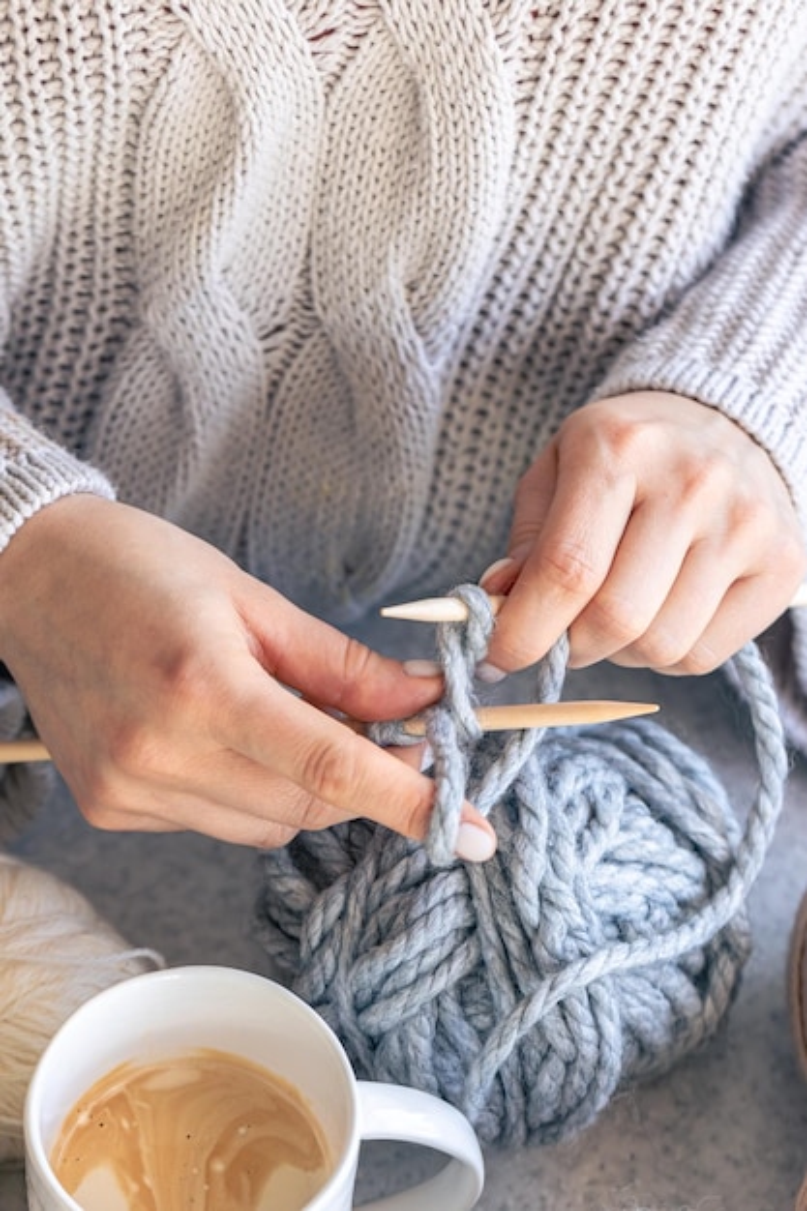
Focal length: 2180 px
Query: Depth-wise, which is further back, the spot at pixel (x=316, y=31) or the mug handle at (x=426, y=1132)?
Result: spot at pixel (x=316, y=31)
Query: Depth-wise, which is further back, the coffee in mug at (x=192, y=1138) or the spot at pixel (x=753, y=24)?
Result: spot at pixel (x=753, y=24)
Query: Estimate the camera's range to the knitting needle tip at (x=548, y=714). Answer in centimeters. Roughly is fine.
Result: 60
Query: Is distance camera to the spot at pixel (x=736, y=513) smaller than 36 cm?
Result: No.
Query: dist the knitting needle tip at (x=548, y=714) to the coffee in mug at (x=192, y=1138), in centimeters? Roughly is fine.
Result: 15
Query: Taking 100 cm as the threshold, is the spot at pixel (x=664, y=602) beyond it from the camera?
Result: No.
